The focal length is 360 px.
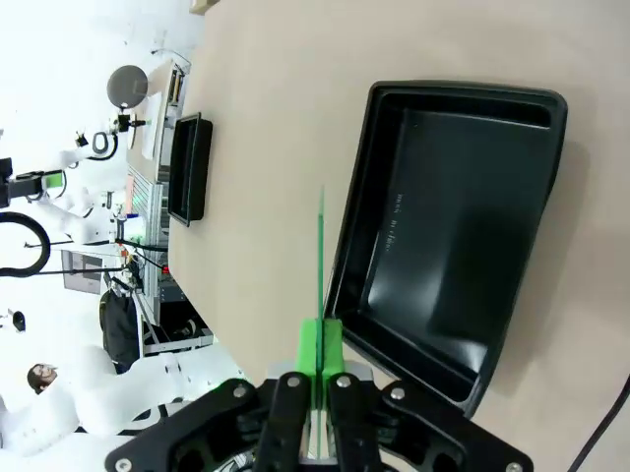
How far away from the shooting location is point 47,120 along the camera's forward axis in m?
2.24

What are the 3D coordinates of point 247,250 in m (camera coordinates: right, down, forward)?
(-0.085, 0.005, 0.448)

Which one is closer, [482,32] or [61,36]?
[482,32]

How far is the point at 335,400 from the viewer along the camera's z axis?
0.314ft

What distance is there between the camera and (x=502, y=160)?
0.19m

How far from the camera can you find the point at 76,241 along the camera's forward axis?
1.46 metres

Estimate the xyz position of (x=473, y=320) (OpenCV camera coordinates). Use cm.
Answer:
(10.2, 4.7, 20.6)

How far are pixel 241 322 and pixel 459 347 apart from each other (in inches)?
12.73

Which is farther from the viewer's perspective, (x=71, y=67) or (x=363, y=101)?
(x=71, y=67)

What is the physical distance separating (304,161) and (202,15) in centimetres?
333.7

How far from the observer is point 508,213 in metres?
0.19

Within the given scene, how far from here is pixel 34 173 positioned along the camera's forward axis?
1.563 ft

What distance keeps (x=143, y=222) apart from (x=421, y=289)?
66.97 inches

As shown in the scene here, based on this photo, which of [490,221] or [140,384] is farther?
[140,384]

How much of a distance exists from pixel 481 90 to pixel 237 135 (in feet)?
1.21

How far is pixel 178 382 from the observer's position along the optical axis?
2.228ft

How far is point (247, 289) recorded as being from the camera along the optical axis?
1.478ft

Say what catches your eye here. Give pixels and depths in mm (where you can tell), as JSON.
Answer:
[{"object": "empty tray", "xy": [448, 225], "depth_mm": 222}, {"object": "board", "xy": [321, 256]}]
